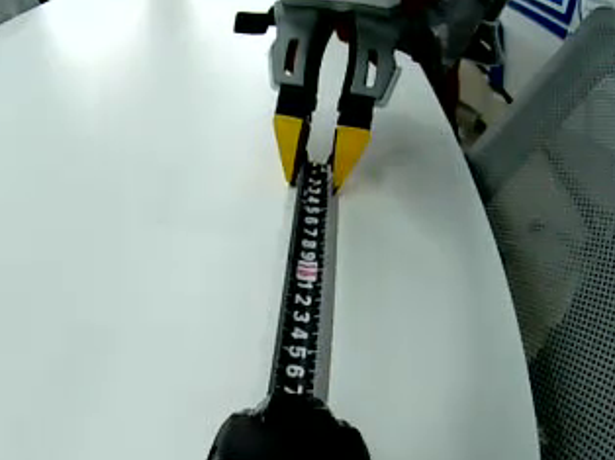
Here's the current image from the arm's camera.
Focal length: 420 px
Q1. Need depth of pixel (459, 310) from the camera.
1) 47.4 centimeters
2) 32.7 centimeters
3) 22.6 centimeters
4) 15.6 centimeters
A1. 3

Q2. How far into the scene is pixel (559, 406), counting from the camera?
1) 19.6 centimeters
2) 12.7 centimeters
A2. 1

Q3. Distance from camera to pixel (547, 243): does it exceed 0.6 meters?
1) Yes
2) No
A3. 2

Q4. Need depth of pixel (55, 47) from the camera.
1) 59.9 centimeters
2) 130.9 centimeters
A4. 1

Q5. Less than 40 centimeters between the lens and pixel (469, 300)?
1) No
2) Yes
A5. 2

